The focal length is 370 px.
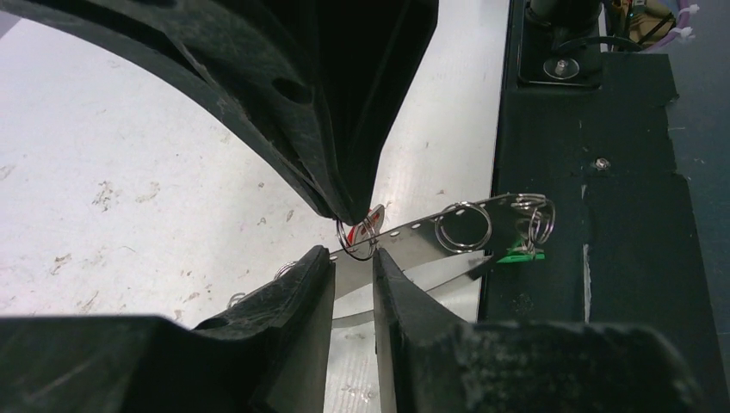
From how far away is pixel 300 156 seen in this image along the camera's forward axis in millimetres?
104

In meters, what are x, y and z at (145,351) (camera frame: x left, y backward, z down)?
(0.019, -0.033, 0.012)

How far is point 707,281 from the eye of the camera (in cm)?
23.7

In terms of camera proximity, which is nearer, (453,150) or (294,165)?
(294,165)

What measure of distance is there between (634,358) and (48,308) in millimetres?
396

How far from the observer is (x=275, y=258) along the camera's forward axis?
293 millimetres

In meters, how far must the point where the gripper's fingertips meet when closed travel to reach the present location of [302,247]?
0.151

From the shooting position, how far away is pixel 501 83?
1.149 feet

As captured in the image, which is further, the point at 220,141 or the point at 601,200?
the point at 220,141

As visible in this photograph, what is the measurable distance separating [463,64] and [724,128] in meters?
0.216

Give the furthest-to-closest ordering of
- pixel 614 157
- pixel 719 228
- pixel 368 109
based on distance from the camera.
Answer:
pixel 614 157
pixel 719 228
pixel 368 109

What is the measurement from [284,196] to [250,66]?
0.846ft

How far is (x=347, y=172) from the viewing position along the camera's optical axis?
0.370ft

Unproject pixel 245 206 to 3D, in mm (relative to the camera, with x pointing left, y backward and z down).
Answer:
(102, -323, -4)

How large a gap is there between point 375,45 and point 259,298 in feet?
0.232

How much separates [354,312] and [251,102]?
20.0 centimetres

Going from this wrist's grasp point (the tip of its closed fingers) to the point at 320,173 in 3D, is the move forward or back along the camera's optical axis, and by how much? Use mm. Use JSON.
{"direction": "back", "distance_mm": 42}

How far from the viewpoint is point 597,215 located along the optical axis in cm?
26.9

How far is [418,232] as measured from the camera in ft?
0.541

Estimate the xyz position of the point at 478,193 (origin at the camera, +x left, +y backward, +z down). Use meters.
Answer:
(-0.091, -0.295, -0.014)

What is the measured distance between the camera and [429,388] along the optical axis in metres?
0.040

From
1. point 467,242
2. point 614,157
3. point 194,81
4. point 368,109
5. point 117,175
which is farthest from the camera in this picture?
point 117,175

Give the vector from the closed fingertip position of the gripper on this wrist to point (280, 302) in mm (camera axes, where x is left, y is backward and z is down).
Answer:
(14, 62, 5)

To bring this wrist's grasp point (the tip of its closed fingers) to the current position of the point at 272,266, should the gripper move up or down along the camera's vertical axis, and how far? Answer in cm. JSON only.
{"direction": "down", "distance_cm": 2.6}

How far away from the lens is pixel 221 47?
0.206ft

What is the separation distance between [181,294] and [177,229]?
6.2 cm

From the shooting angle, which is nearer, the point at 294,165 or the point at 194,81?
the point at 194,81
